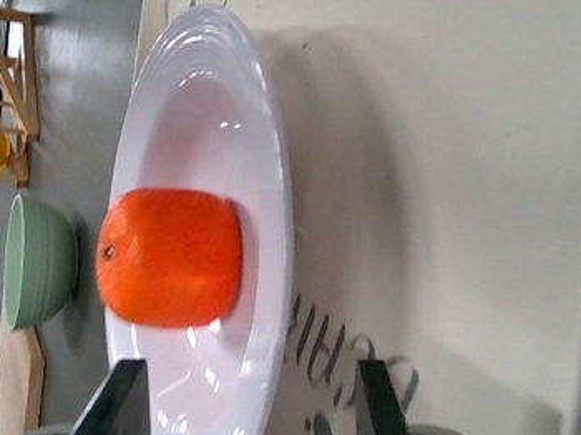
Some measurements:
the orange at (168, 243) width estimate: 65 mm
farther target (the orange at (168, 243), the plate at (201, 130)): The plate
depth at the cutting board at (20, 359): 812 mm
